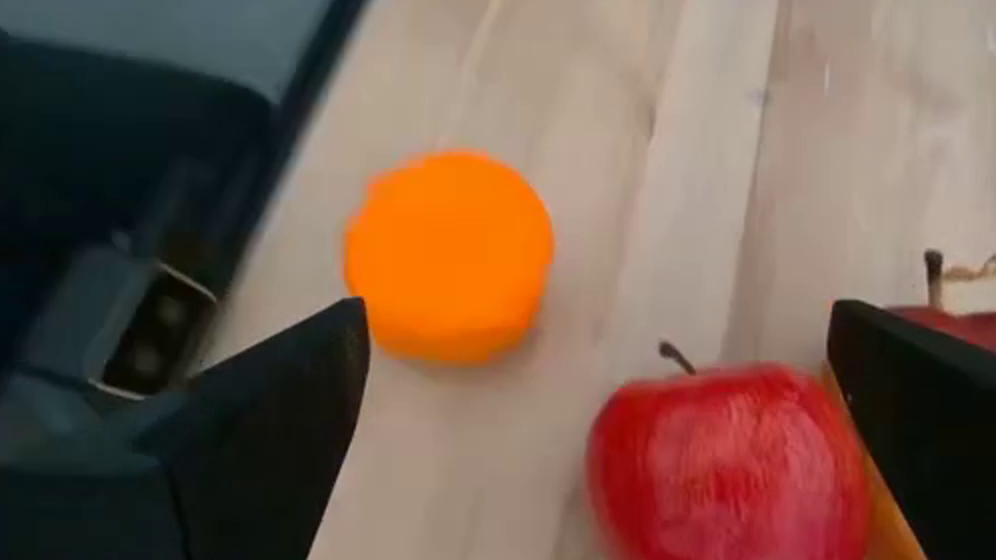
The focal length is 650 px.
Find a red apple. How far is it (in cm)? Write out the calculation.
Location: (723, 447)
Opposite edges: (587, 466), (861, 466)
Apparent size = 861 − 587 = 274 px
Actual size ≈ 7.4 cm
Depth = focal length × actual size / apparent size = 650 × 7.4 / 274 = 17.6 cm
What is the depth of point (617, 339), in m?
0.25
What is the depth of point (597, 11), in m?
0.31
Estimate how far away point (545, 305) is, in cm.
25.6
